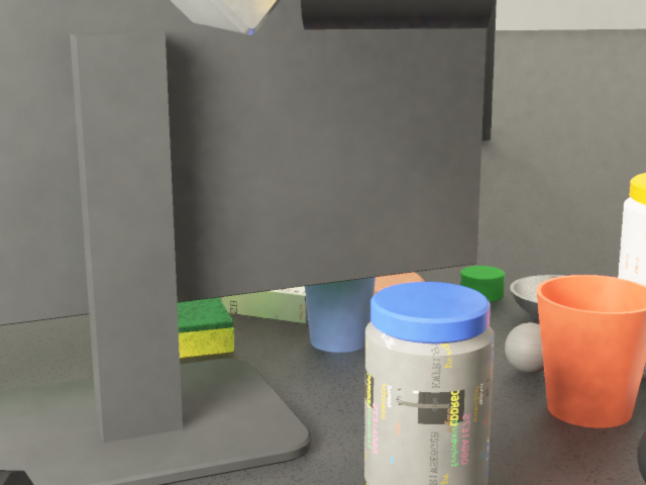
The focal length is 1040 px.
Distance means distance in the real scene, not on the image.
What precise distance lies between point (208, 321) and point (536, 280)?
0.325 meters

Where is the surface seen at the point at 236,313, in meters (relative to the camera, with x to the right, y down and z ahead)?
(-0.081, 0.066, 0.970)

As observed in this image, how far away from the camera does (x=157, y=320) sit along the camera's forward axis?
0.692 meters

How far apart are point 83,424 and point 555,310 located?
33.9 centimetres

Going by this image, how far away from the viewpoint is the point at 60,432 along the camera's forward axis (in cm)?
71.4

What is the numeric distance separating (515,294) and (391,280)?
112 millimetres

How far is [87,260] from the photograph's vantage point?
26.77 inches

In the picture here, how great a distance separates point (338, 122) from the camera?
733 mm

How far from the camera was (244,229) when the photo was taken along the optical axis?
28.63 inches

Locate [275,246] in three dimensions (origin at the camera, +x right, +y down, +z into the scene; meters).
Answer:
(-0.034, 0.003, 0.739)

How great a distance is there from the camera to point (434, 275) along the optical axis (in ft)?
3.557

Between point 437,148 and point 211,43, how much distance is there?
18.9cm

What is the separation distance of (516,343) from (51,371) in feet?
1.226

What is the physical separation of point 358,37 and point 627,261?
281mm

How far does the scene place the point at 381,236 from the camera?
2.525 feet

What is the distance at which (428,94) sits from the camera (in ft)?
2.474

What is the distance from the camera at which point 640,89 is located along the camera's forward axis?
240.8 centimetres

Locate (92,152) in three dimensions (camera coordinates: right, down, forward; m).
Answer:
(-0.144, -0.056, 0.646)
